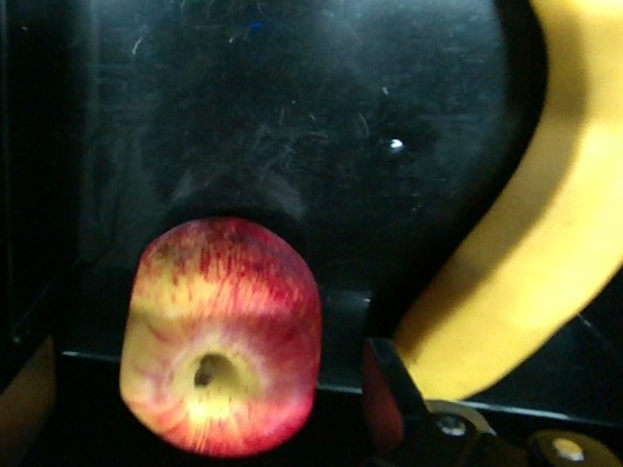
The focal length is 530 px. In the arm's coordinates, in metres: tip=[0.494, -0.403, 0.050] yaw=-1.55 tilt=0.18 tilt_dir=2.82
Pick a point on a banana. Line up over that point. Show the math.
Banana: pixel (577, 176)
Spot straight below the gripper: (208, 366)
Offset right in the image ≈ 0.113 m
Offset up in the image ≈ 0.058 m
Image right, in the arm's axes = (cos(yaw), sin(yaw)) = (cos(-1.55), sin(-1.55)) = (0.021, -1.000)
Image up, in the arm's axes = (-sin(yaw), cos(yaw)) = (1.000, 0.021)
Move = offset right · image right + offset up · image up = 0.113 · (0.021, -1.000) + 0.058 · (1.000, 0.021) = (0.060, -0.112) m
Goal = tip + move = (0.494, -0.403) + (0.060, -0.112) = (0.554, -0.515) m
Length of the move = √(0.060² + (-0.112)²) = 0.127 m
Already lined up (within 0.02 m)? 0.127 ≥ 0.02, so no
